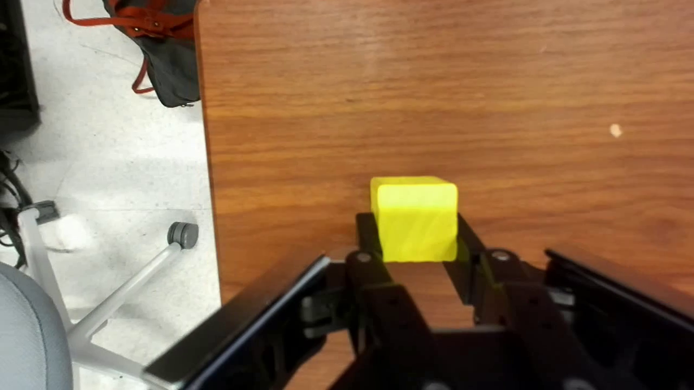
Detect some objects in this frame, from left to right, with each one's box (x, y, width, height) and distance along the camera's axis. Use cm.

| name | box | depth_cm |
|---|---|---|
| gray office chair | [0, 209, 198, 181] | 59.4 |
| dark gray bag | [63, 0, 137, 107] | 73.5 |

